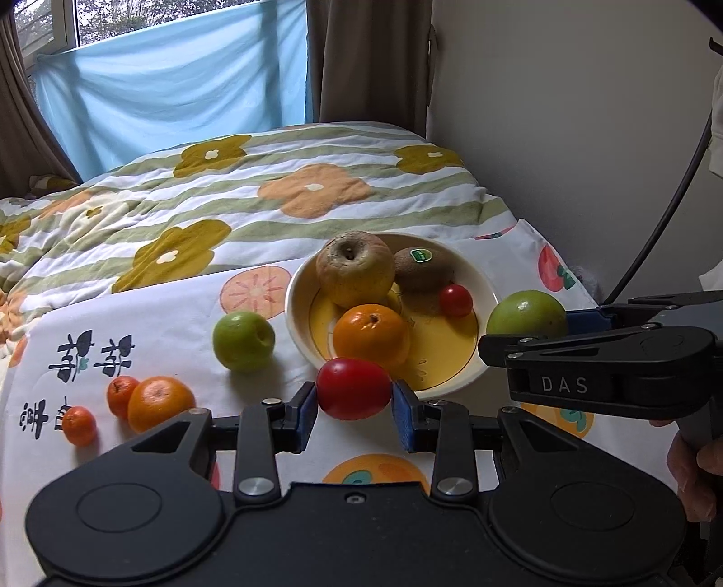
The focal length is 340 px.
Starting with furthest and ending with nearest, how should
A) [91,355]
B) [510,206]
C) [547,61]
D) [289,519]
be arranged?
[510,206] → [547,61] → [91,355] → [289,519]

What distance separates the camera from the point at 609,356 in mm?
86

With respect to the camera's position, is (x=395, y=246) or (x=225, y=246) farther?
(x=225, y=246)

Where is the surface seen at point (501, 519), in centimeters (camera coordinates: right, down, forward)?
(2.7, 3.8, 4.9)

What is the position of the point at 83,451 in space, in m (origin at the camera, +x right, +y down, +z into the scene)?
(-0.251, 0.128, 0.214)

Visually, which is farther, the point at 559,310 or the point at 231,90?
the point at 231,90

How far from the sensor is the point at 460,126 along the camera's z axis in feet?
3.661

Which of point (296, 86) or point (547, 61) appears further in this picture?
point (296, 86)

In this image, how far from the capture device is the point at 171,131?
1208mm

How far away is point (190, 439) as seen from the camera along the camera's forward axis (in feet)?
0.253

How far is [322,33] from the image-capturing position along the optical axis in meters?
1.025

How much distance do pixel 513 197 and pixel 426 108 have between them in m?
0.636

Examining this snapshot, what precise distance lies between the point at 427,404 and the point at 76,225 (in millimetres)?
1138

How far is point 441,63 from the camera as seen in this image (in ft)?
3.500

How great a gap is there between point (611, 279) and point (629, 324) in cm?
73.1

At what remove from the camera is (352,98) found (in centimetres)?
124.6

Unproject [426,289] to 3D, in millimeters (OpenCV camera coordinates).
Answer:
(71, -23, 331)

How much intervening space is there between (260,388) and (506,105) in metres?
1.086

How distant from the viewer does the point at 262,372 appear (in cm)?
28.6

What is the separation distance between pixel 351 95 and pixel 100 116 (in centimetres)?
116.7

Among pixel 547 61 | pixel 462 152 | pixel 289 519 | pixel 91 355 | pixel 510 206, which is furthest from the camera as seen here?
pixel 462 152

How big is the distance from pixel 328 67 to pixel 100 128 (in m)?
1.076

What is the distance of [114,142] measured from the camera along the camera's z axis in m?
1.119
